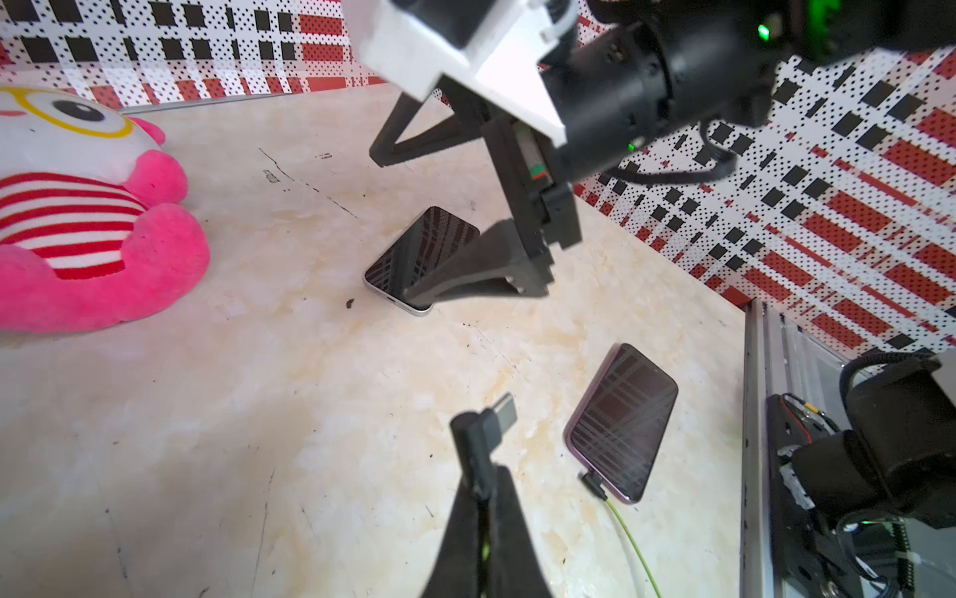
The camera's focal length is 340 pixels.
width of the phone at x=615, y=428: 7.7 cm
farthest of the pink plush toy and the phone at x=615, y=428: The phone
